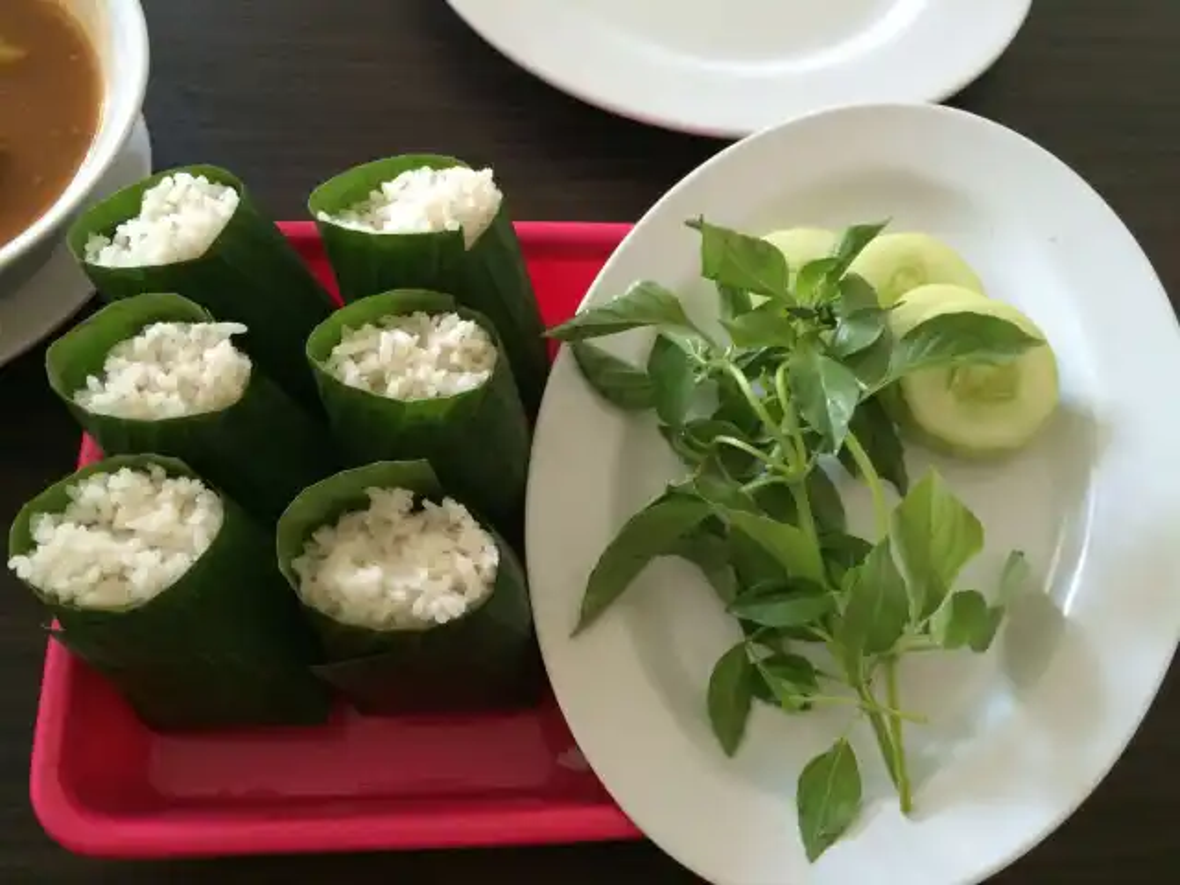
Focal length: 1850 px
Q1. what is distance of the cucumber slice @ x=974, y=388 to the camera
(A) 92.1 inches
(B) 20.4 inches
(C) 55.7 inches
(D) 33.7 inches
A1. (B)

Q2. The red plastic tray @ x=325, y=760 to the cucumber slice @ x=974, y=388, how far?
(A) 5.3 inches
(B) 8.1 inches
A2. (B)

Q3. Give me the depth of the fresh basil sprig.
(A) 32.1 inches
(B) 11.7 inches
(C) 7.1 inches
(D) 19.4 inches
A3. (D)

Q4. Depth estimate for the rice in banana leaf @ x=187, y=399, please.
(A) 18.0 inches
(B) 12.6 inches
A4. (A)

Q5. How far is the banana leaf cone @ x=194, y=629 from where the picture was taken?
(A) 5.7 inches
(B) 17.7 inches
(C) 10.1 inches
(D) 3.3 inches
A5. (B)

